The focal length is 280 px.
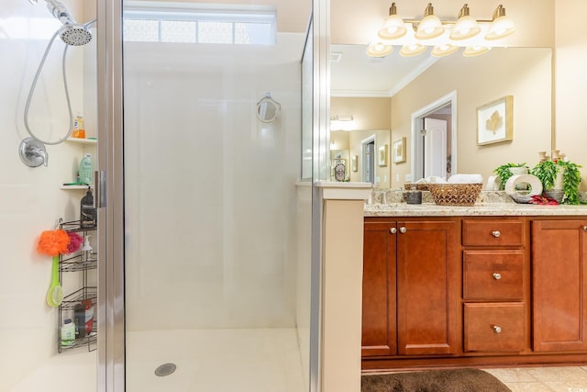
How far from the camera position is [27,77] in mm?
1426

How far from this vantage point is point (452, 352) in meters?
1.49

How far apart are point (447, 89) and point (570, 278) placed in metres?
1.40

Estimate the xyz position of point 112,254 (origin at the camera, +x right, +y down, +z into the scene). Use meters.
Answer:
(-0.80, 0.26, 1.22)

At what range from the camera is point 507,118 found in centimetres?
202

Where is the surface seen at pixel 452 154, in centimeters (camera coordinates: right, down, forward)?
(117, -30, 203)

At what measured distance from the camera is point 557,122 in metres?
2.03

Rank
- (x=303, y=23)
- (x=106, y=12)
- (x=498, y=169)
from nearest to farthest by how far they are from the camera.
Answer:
(x=106, y=12) → (x=303, y=23) → (x=498, y=169)

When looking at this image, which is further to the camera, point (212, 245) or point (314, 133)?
point (212, 245)

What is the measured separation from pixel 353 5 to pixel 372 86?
585 mm

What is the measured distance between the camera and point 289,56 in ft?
5.74

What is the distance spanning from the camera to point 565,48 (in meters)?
2.02

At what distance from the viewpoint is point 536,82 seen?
2.05 metres

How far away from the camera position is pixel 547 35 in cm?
206

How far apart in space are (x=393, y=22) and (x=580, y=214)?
5.33ft

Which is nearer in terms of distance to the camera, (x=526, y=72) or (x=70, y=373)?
(x=70, y=373)

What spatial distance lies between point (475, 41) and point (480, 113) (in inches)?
20.6

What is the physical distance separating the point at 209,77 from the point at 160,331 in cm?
163

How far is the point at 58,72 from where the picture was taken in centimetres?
155

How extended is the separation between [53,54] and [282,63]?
1282 mm

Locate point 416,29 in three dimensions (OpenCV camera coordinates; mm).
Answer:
(888, -1195, 1980)

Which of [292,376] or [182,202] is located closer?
[292,376]

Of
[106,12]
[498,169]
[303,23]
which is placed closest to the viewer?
[106,12]
